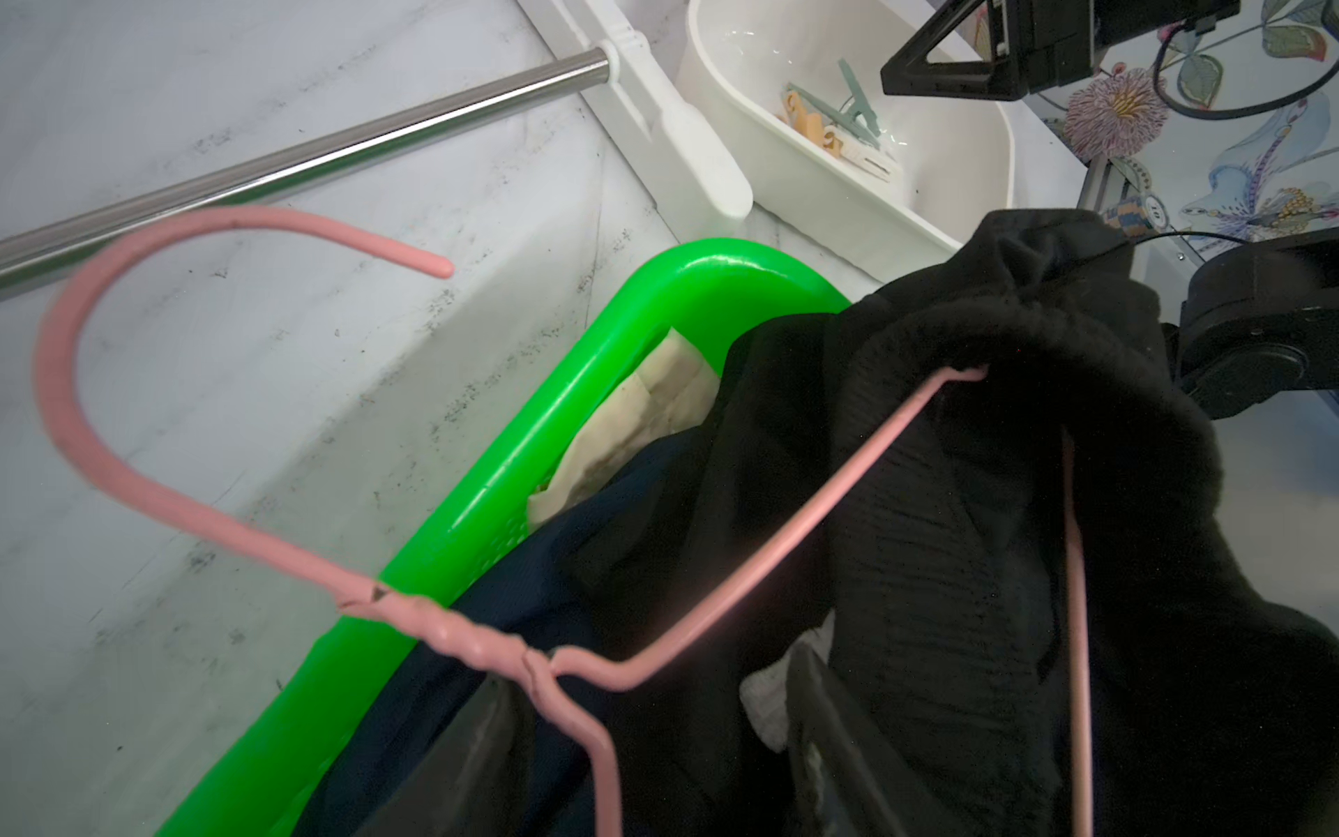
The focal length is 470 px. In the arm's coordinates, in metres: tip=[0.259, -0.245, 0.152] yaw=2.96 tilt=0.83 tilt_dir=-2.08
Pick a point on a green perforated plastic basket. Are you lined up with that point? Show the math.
Green perforated plastic basket: at (708, 289)
Where the gripper would land if it went straight down: (566, 613)
Error right in the picture ≈ 0.036 m
Error up in the picture ≈ 0.118 m
Picture right, in the arm's axes = (cos(yaw), sin(yaw)) = (cos(2.96), sin(2.96)) = (-0.984, 0.181)
Picture up, in the arm's axes = (-sin(yaw), cos(yaw)) = (-0.181, -0.984)
Move = error right · picture right + error up · picture up = 0.036 · (-0.984, 0.181) + 0.118 · (-0.181, -0.984) = (-0.057, -0.110) m
New position = tip + move = (0.259, -0.245) + (-0.057, -0.110) = (0.202, -0.355) m
Length of the move = √((-0.057)² + (-0.110)²) = 0.124 m
Lined up (within 0.02 m)? 0.124 ≥ 0.02, so no
